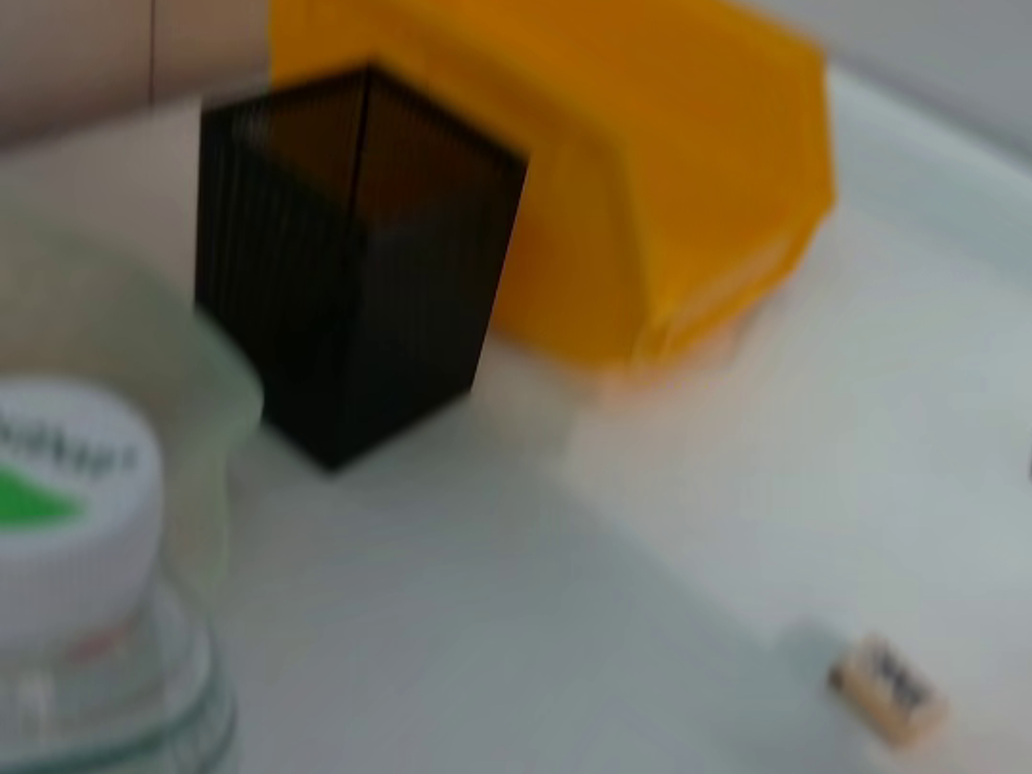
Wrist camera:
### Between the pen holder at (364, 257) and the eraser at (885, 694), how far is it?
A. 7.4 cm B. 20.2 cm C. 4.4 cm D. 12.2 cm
B

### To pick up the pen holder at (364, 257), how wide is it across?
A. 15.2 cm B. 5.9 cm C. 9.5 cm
C

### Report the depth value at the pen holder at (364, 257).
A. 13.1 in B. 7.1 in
A

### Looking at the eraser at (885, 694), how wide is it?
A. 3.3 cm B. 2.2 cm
B

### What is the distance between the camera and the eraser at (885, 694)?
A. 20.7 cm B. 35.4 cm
B

